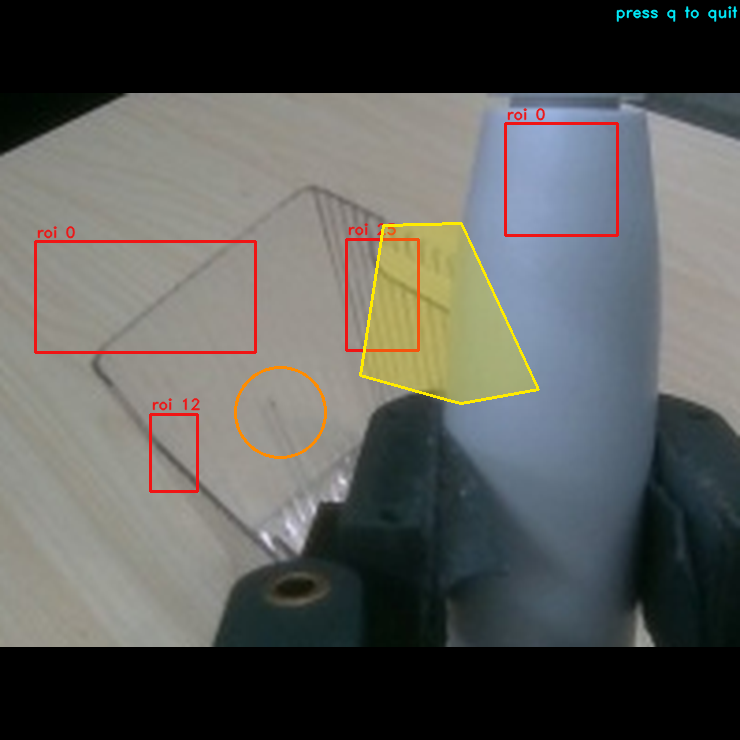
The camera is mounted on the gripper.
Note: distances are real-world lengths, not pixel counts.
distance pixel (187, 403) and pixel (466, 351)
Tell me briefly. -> Just about 197 millimeters.
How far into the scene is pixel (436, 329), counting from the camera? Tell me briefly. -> Somewhere near 257 millimeters.
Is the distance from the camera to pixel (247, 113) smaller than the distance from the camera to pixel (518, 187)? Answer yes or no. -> no
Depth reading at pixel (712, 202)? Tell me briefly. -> Somewhere near 407 millimeters.
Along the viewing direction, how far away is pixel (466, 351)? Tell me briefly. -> Depth: 87 millimeters.
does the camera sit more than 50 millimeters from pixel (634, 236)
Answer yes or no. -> yes
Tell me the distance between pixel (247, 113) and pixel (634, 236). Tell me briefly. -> My estimate is 517 millimeters.
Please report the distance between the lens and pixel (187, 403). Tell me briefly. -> Looks like 271 millimeters.
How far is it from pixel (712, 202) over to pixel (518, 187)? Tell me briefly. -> Roughly 371 millimeters in a straight line.
